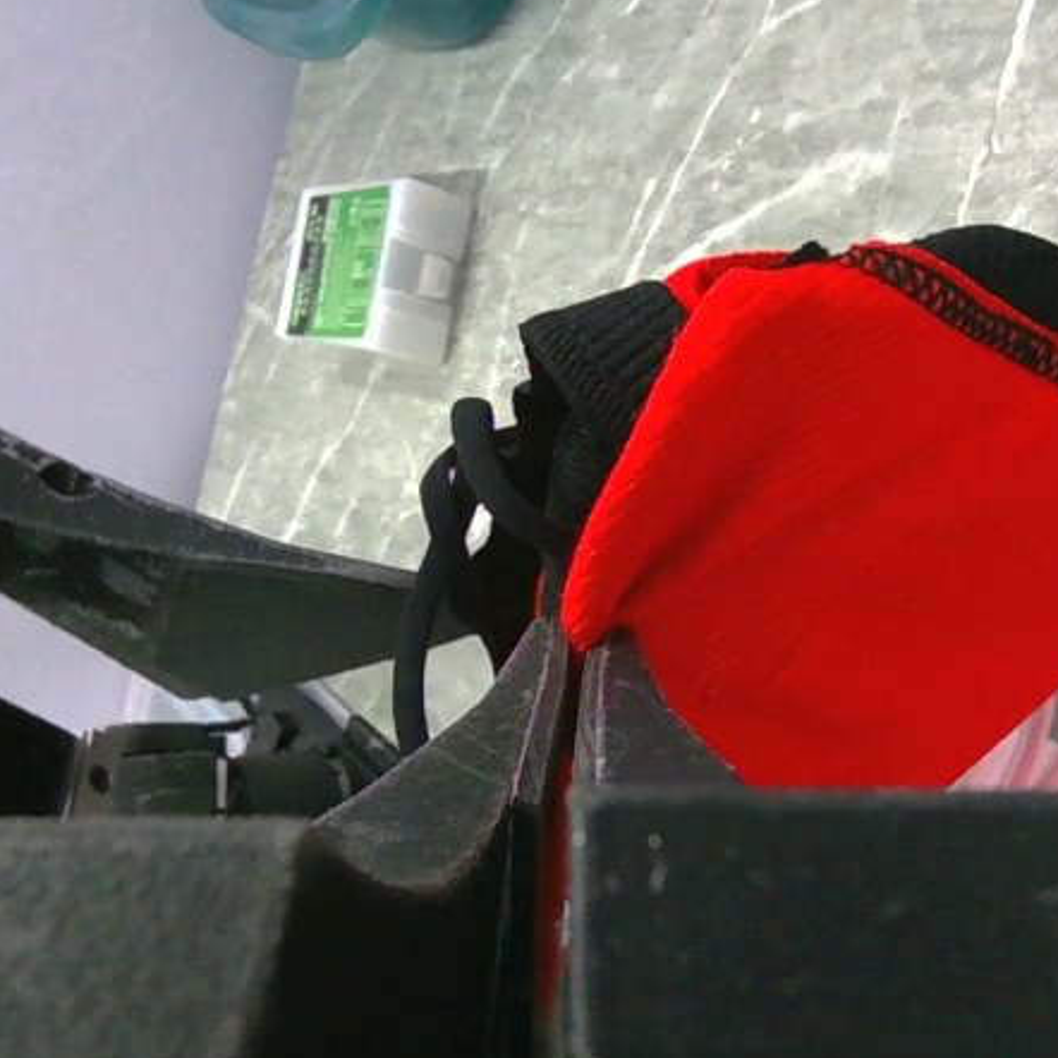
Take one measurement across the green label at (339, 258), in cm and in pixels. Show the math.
True size: about 7.6 cm
Edge pixels: (327, 337), (350, 190)
Size in pixels = sqrt((350 - 327)^2 + (337 - 190)^2) = 149 px
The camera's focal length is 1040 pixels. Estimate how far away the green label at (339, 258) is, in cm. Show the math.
Depth = focal length * true size / size in pixels = 1040 * 7.6 / 149 = 53.0 cm
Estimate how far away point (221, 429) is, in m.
0.701
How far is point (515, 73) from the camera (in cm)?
51.1
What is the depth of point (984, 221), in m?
0.329
